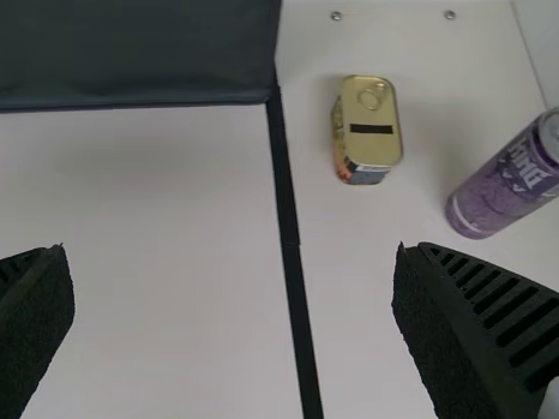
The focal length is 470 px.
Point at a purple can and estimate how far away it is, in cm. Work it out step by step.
Position in the image: (530, 169)
Edge pixels: (503, 147), (549, 201)
Span in pixels = √((549 − 503)² + (201 − 147)²) = 71 px
Real span ≈ 5.5 cm
Distance from the camera = focal length × real span / span in pixels = 470 × 5.5 / 71 = 36.4 cm
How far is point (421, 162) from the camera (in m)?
0.493
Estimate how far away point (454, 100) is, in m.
0.525
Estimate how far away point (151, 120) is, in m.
0.482
